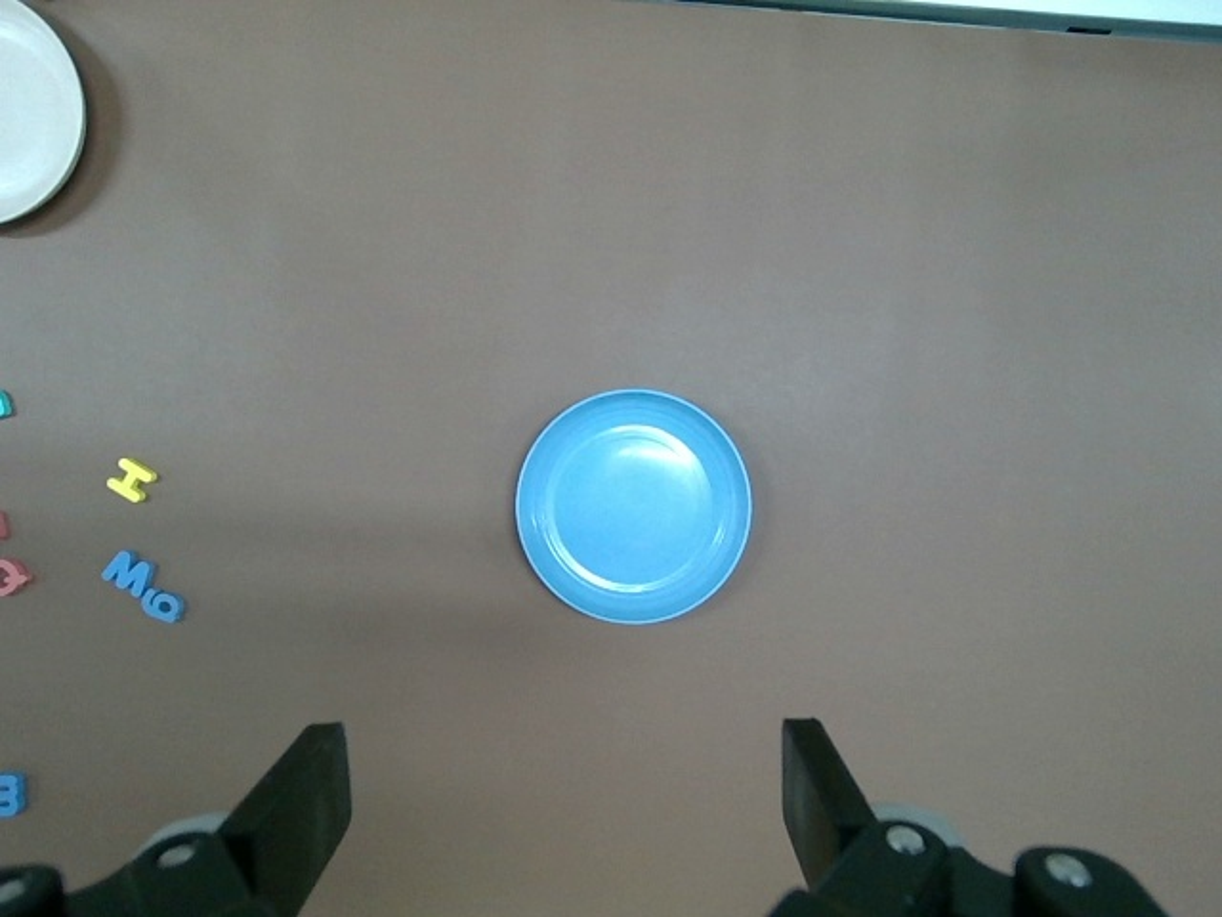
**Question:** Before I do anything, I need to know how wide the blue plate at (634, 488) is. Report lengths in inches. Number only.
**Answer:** 7.7

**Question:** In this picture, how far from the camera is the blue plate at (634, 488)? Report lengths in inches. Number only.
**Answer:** 25.0

